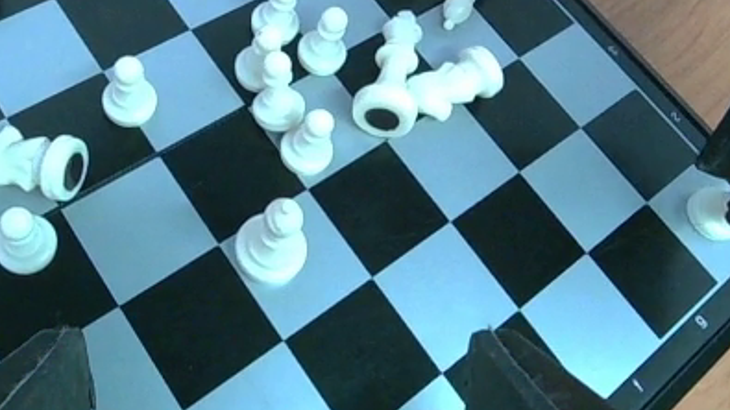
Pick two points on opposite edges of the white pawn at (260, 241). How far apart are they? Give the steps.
True size ≈ 1.9 cm
Edges: (235, 241), (305, 241)
Size in pixels = 305 - 235 = 70 px
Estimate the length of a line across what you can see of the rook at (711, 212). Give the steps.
True size ≈ 1.8 cm
Edges: (703, 187), (721, 241)
Size in pixels = sqrt((721 - 703)^2 + (241 - 187)^2) = 57 px
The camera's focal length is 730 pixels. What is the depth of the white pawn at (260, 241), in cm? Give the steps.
Depth = focal length * true size / size in pixels = 730 * 1.9 / 70 = 19.8 cm
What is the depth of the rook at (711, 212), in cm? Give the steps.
Depth = focal length * true size / size in pixels = 730 * 1.8 / 57 = 23.1 cm
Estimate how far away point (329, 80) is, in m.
0.233
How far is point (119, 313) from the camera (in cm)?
18.9
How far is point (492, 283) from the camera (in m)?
0.211
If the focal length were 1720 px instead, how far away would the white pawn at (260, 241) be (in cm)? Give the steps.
Depth = focal length * true size / size in pixels = 1720 * 1.9 / 70 = 46.7 cm
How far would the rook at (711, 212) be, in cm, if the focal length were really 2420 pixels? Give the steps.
Depth = focal length * true size / size in pixels = 2420 * 1.8 / 57 = 76.4 cm
